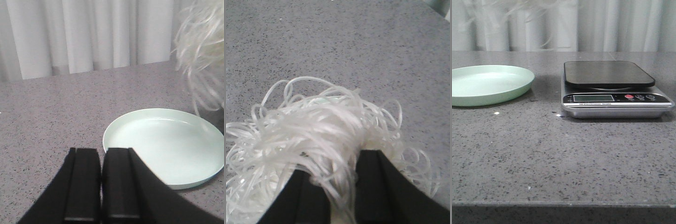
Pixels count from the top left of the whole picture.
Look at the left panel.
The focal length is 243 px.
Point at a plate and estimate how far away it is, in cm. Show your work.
Location: (167, 149)
Endpoints: (119, 116), (219, 171)
Size in pixels = sqrt((219 - 119)^2 + (171 - 116)^2) = 114 px
Actual size: about 18.2 cm
Distance from the camera = focal length * actual size / size in pixels = 243 * 18.2 / 114 = 38.8 cm
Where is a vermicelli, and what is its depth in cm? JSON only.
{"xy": [214, 40], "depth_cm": 26.7}
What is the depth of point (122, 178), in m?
0.09
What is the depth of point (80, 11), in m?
0.63
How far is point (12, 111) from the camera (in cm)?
52.7
